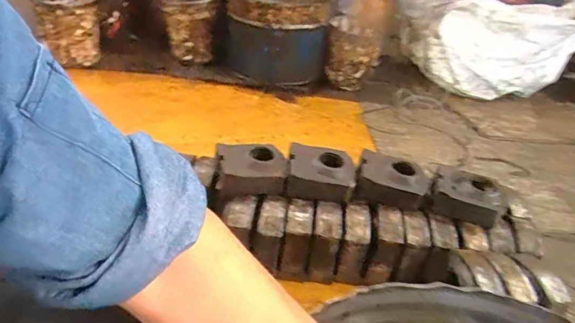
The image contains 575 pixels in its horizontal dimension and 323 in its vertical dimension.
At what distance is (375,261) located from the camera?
1.067 metres

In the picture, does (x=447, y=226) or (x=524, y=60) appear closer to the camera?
(x=447, y=226)

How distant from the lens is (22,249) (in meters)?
0.231

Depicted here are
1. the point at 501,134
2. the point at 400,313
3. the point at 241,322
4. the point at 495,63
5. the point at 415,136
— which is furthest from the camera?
the point at 495,63

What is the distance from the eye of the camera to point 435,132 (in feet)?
6.898

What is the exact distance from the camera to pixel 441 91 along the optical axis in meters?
2.541

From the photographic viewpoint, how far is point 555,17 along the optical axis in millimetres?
2113

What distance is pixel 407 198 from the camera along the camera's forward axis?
1121 mm

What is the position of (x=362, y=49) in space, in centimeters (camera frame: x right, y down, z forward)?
(41.0, -61.5, 230.5)

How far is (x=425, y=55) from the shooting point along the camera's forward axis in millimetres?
2712

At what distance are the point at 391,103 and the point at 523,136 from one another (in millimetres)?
700

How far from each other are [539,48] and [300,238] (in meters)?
1.905

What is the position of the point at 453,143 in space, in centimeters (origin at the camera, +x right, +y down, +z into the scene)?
(79.3, -8.7, 201.0)

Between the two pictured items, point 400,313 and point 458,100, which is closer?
point 400,313

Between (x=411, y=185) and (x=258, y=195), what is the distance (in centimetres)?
41.6

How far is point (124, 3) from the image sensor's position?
2.578 metres

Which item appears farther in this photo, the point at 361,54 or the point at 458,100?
the point at 458,100

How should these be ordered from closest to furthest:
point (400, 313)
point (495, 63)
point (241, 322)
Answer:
point (241, 322)
point (400, 313)
point (495, 63)

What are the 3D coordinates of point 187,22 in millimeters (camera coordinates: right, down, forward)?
(-568, -794, 2417)

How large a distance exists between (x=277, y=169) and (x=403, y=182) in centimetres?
34.6

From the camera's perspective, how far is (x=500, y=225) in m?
1.105

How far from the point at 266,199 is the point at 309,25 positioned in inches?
51.66

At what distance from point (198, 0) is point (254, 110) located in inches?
32.57
